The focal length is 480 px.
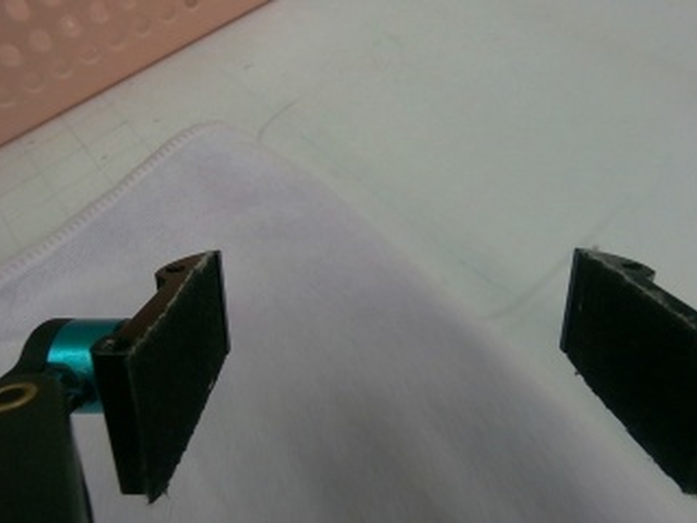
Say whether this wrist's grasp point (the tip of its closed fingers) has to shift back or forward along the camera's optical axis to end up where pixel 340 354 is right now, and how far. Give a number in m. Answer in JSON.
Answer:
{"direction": "forward", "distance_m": 0.051}

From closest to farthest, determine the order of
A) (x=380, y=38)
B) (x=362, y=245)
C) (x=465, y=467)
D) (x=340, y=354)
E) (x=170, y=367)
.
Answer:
(x=170, y=367) < (x=465, y=467) < (x=340, y=354) < (x=362, y=245) < (x=380, y=38)

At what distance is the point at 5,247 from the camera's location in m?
0.205

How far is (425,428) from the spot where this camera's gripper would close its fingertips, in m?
0.060

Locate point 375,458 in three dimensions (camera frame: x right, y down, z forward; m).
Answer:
(0.008, 0.060, 0.145)

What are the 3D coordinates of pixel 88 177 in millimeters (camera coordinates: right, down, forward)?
(-123, -40, 222)

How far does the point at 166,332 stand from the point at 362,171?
5.72 inches

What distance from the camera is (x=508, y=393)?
15.1cm

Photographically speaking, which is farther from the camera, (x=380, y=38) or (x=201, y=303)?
(x=380, y=38)

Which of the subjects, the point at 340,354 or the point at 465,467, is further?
the point at 340,354

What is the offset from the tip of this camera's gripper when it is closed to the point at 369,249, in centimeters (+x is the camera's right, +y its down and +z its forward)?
(0.0, -1.1, 7.2)

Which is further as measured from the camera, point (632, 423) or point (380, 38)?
point (380, 38)

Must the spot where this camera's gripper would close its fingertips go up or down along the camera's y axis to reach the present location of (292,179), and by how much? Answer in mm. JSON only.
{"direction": "up", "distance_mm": 42}

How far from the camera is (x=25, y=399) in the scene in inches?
2.37

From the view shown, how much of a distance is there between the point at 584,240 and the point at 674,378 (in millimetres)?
115

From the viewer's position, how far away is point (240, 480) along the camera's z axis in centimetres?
14.6

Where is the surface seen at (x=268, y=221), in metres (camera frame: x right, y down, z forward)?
(-0.033, -0.017, 0.197)

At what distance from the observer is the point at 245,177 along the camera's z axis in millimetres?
212

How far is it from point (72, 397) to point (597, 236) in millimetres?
174

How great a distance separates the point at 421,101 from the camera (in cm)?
22.5

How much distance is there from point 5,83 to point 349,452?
22.9cm

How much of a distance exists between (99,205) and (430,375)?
0.163 m

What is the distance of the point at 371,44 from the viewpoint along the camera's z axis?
252 millimetres

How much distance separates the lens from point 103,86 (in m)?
0.252

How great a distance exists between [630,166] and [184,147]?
0.648 ft

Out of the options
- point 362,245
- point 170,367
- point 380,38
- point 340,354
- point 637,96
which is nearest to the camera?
point 170,367

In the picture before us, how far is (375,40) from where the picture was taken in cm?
25.4
